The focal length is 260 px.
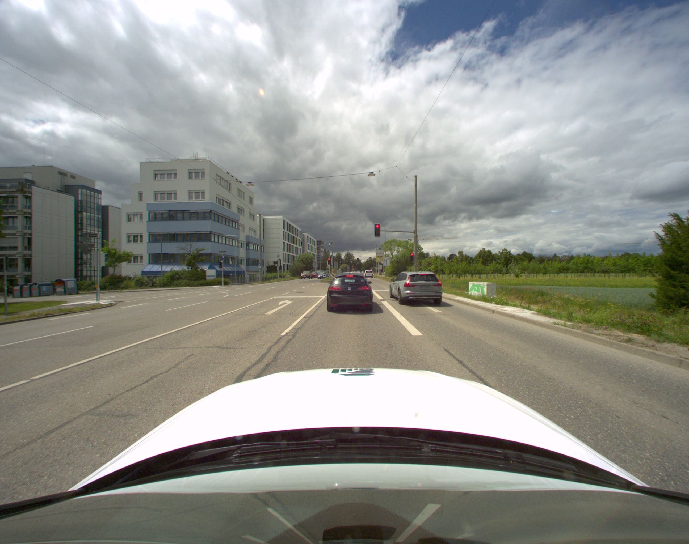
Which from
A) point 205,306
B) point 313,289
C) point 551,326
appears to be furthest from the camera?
point 313,289

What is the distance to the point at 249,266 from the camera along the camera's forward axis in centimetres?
5865

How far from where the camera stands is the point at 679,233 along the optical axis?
1290cm

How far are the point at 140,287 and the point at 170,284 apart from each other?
13.3 feet

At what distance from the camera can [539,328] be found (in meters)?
6.47

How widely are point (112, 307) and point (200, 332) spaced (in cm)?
1100

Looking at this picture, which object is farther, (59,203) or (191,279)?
(59,203)

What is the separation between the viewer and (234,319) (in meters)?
8.26

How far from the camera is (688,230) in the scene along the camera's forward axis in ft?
40.8

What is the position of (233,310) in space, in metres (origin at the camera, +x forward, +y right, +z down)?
(10.40, -4.67, 1.58)

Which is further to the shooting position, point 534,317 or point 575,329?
point 534,317

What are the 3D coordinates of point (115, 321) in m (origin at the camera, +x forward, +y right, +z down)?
(8.73, -7.91, 1.70)

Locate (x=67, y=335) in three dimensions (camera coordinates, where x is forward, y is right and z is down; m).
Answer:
(6.77, -7.40, 1.68)

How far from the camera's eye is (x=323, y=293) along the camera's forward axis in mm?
17593

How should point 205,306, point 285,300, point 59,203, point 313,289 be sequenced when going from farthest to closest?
point 59,203
point 313,289
point 285,300
point 205,306

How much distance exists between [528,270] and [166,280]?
232 feet

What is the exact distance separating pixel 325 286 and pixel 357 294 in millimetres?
16651

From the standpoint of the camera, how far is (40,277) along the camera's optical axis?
148ft

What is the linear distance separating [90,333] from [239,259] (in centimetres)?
5240

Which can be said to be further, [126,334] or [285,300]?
[285,300]

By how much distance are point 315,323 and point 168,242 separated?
47.6 meters

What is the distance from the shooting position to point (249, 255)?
192 feet

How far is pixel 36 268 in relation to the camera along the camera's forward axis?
146 feet
